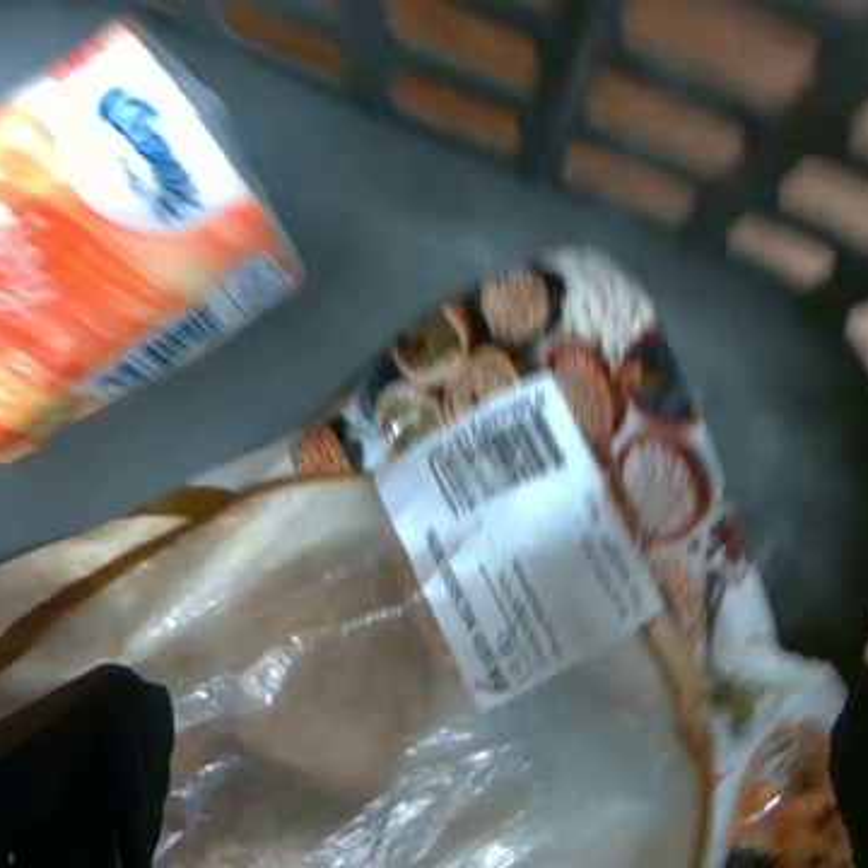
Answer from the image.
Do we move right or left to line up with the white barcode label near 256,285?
Left
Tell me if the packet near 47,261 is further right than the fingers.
No
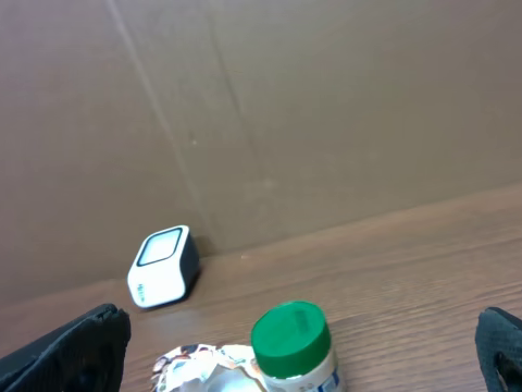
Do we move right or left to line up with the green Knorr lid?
Left
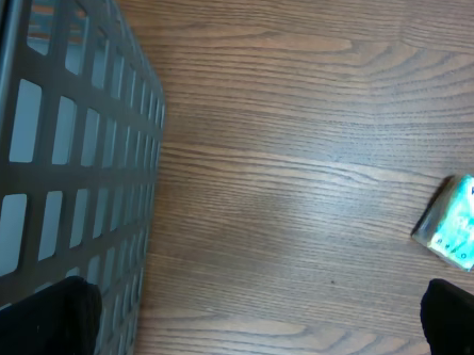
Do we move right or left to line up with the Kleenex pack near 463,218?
Right
